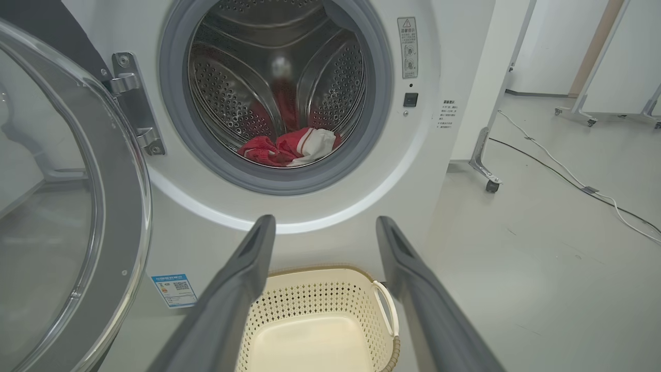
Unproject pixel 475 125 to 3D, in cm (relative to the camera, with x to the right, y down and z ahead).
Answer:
(60.6, -23.6, 105.0)

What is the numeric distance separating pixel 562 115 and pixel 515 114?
0.466 metres

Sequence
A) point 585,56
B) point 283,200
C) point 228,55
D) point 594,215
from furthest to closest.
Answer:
1. point 585,56
2. point 594,215
3. point 228,55
4. point 283,200

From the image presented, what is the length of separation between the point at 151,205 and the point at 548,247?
1.027 metres

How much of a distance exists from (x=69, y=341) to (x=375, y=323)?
16.31 inches

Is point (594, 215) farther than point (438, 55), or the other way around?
point (594, 215)

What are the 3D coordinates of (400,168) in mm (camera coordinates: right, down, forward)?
(122, -23, 439)

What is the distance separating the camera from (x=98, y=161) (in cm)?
23.8

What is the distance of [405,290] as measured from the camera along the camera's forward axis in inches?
2.74

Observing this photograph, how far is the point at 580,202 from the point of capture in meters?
0.990

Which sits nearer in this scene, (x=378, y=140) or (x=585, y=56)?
(x=378, y=140)

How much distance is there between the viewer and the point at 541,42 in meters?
2.334

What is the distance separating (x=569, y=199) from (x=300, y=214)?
1.172m

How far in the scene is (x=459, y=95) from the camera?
0.376m

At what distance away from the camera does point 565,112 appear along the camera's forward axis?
2.067 metres

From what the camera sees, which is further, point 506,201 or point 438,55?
point 506,201

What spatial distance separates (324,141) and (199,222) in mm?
263

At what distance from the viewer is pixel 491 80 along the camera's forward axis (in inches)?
37.05

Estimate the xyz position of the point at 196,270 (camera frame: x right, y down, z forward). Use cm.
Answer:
(-25.5, 16.8, 47.6)

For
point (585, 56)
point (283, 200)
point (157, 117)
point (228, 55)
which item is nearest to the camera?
point (157, 117)

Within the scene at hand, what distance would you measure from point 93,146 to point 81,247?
0.322 feet

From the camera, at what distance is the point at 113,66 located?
0.978ft

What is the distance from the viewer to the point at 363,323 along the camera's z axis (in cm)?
50.5
